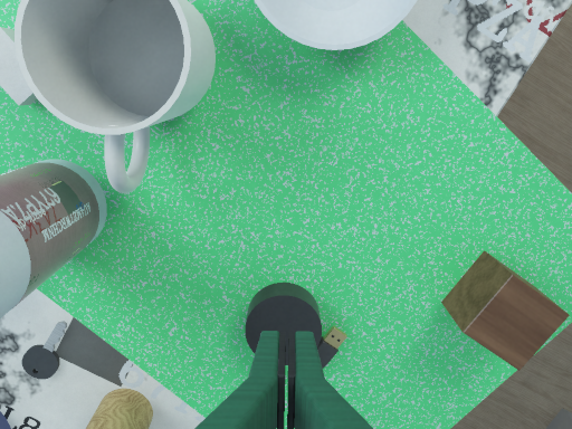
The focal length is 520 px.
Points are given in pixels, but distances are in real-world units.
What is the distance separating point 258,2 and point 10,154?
0.626 ft

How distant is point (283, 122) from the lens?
0.338m

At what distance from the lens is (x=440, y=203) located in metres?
0.352

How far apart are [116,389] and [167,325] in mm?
65

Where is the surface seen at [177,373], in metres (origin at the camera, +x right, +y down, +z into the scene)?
(-0.080, 0.117, 0.383)

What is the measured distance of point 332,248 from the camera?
359 millimetres

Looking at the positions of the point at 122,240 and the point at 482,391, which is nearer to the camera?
the point at 122,240

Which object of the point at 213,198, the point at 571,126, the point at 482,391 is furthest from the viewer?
the point at 571,126

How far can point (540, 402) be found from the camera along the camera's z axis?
142.1 centimetres

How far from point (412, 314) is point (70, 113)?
0.258 m

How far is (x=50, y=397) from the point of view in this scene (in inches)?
15.26

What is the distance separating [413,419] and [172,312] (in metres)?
0.198

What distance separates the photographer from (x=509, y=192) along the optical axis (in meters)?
0.350

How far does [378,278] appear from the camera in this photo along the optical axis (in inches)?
14.37

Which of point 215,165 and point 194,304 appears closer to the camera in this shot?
point 215,165

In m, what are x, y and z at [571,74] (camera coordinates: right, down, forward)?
(0.660, -0.324, 1.206)

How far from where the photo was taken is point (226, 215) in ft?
1.159
